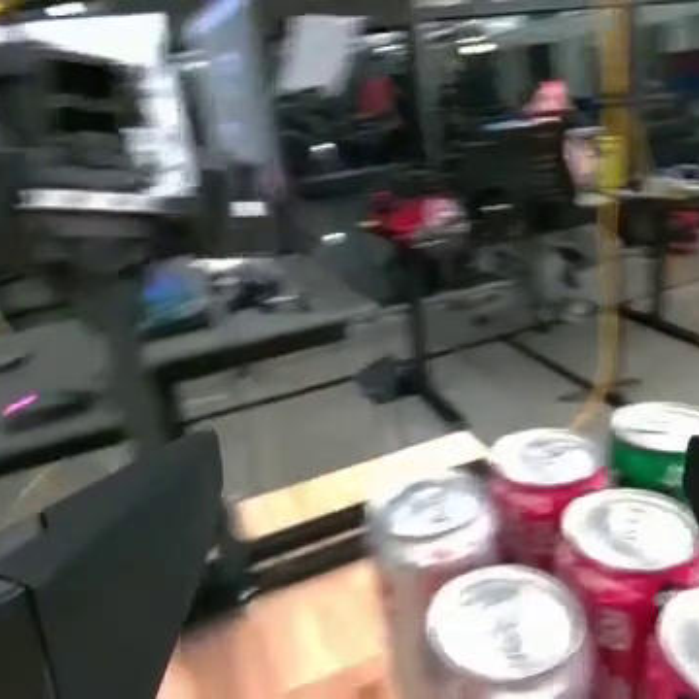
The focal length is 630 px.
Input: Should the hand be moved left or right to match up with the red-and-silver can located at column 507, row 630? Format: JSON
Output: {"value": "right"}
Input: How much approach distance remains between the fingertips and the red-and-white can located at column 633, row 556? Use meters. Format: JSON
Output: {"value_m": 0.114}
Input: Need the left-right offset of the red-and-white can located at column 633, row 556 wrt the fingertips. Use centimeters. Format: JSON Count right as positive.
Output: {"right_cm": 8.0}
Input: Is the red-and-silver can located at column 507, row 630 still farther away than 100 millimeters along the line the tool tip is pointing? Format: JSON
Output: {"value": false}
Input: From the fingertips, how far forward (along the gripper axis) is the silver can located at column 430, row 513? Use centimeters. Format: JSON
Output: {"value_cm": 15.5}
